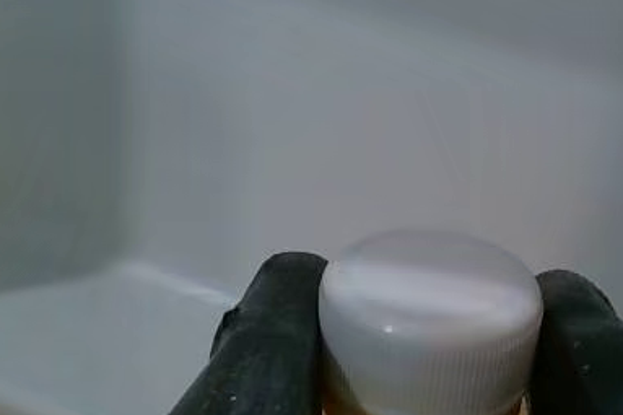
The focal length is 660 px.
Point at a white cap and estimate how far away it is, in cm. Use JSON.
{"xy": [428, 313], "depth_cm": 7.4}
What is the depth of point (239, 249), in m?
0.187
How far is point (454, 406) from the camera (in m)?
0.075
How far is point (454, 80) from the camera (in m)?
0.150
